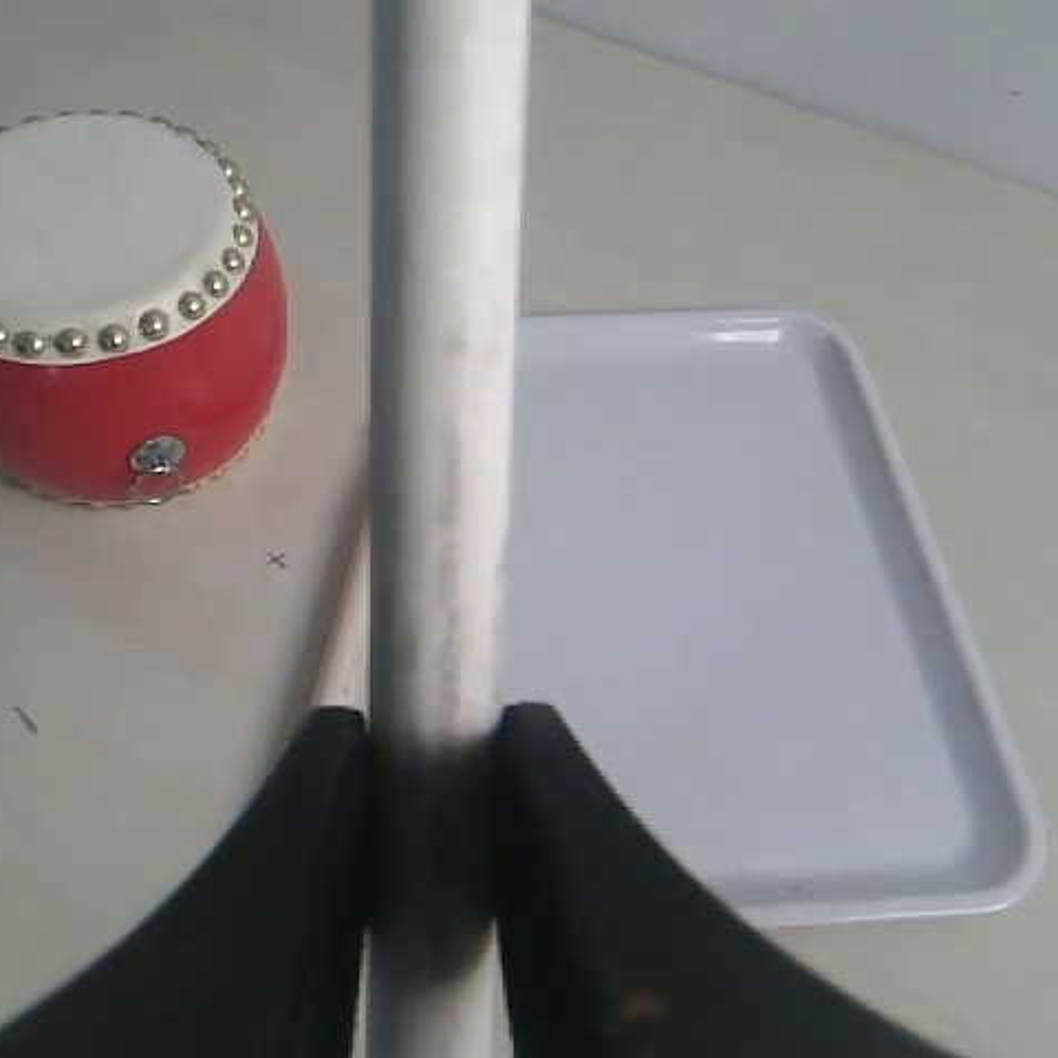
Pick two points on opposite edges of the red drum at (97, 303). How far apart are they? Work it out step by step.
Real size: about 14.5 cm
Edge pixels: (13, 129), (186, 488)
Size in pixels = sqrt((186 - 13)^2 + (488 - 129)^2) = 399 px
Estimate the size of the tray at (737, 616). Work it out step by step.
Real size: about 26.1 cm
Edge pixels: (596, 315), (840, 920)
Size in pixels = sqrt((840 - 596)^2 + (920 - 315)^2) = 652 px
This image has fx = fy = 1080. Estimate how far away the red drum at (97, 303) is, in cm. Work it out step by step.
Depth = focal length * real size / size in pixels = 1080 * 14.5 / 399 = 39.2 cm
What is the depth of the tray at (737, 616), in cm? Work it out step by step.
Depth = focal length * real size / size in pixels = 1080 * 26.1 / 652 = 43.2 cm
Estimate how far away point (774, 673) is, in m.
0.40
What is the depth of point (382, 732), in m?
0.11
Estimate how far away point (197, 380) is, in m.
0.38
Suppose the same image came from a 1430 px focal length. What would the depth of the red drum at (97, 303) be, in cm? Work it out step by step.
Depth = focal length * real size / size in pixels = 1430 * 14.5 / 399 = 52.0 cm
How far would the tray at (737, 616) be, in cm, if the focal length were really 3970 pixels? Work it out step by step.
Depth = focal length * real size / size in pixels = 3970 * 26.1 / 652 = 158.9 cm
